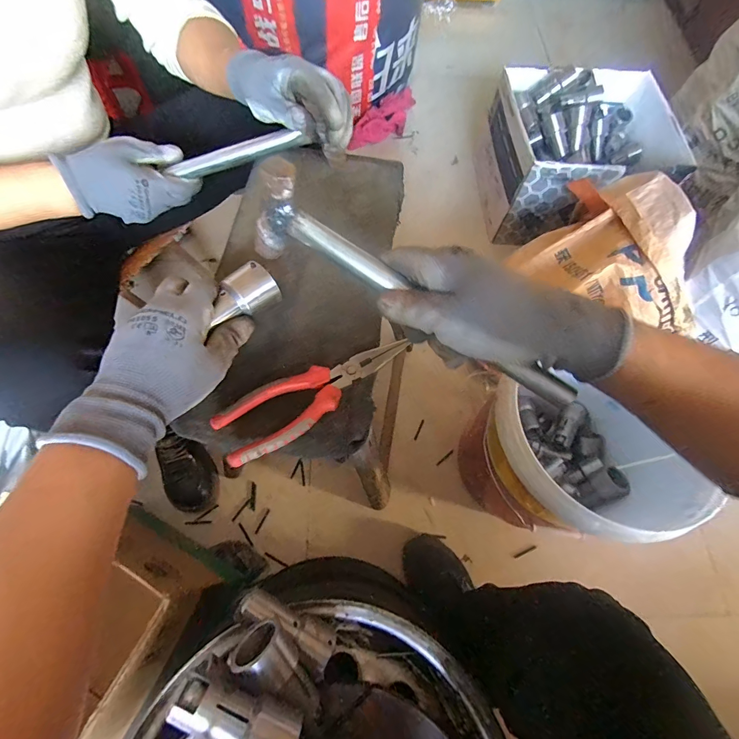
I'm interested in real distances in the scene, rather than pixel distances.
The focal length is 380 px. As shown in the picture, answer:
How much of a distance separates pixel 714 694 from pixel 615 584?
0.662ft

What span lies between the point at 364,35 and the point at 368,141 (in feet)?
0.815

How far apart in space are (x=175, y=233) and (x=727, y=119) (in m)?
1.220

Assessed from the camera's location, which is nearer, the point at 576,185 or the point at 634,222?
the point at 634,222

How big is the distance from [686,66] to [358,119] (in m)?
1.271

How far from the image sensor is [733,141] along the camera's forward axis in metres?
0.869

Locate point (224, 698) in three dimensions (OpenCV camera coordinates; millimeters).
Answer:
(-110, 249, 286)

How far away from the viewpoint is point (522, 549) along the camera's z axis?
0.737 metres

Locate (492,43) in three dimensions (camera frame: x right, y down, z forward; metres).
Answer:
(0.499, -1.318, 1.529)

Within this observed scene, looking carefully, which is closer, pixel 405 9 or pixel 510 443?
pixel 510 443

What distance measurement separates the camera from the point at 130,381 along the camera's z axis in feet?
0.847

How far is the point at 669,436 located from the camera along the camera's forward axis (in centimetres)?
27.2

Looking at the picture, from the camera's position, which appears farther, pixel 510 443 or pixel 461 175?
pixel 461 175

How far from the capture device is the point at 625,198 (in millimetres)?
700

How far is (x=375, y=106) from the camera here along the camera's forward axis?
3.592 feet

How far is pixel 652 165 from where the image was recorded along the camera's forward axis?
928 mm

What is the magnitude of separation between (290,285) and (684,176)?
3.270ft

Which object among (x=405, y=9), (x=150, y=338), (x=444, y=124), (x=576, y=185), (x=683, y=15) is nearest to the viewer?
(x=150, y=338)

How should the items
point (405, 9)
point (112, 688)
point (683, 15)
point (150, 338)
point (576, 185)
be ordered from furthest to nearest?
point (683, 15)
point (405, 9)
point (576, 185)
point (112, 688)
point (150, 338)

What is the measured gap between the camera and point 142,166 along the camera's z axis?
422 millimetres

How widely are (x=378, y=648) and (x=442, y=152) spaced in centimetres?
124.0

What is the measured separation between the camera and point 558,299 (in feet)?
0.768

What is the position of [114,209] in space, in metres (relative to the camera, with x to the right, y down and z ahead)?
(-0.294, -0.185, 0.437)
